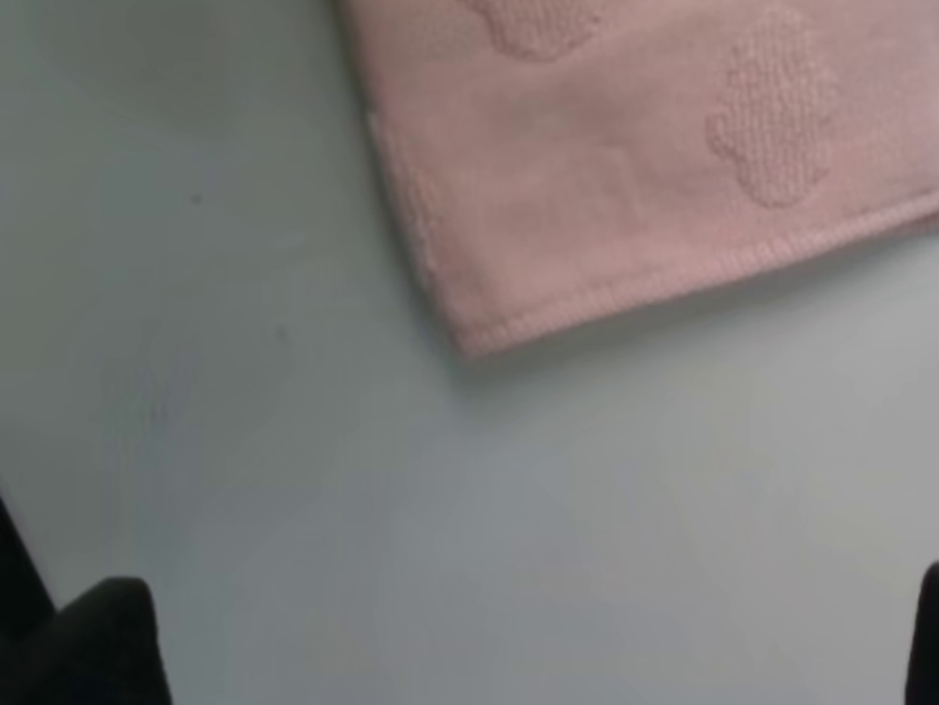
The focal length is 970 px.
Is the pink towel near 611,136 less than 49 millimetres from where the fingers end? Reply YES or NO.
NO
